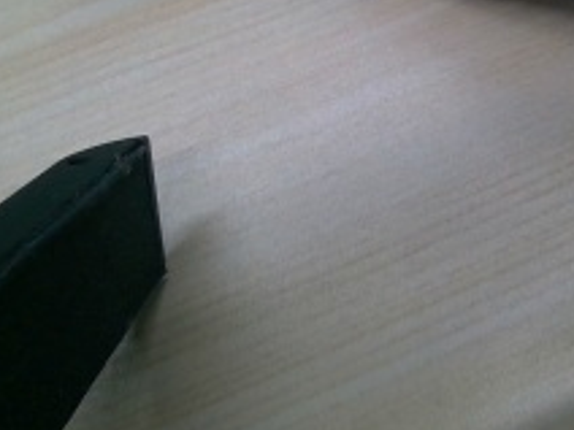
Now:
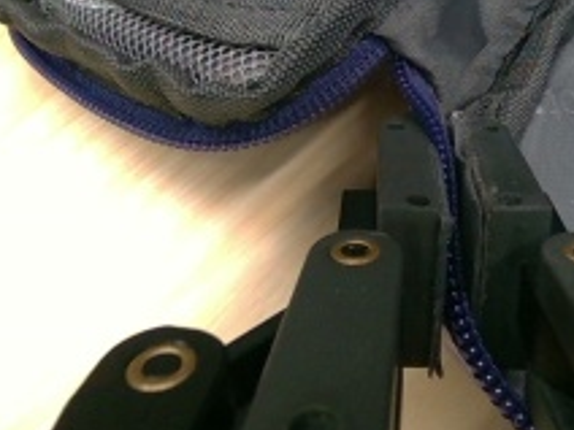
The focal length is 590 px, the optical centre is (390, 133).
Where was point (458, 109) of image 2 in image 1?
out of view
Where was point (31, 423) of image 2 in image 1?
out of view
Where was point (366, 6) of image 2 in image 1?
out of view
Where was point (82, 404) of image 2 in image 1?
on the gripper
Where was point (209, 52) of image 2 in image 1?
out of view
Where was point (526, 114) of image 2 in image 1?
out of view
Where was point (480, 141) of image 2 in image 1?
out of view
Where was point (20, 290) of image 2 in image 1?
out of view
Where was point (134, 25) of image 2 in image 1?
out of view
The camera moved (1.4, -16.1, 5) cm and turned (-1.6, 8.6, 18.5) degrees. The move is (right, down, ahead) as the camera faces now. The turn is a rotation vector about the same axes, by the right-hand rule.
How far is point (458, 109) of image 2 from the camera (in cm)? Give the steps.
In image 1: out of view, so can't triangulate
Depth ~ 11.4 cm
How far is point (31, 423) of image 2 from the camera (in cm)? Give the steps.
In image 1: out of view, so can't triangulate
Depth ~ 10.7 cm
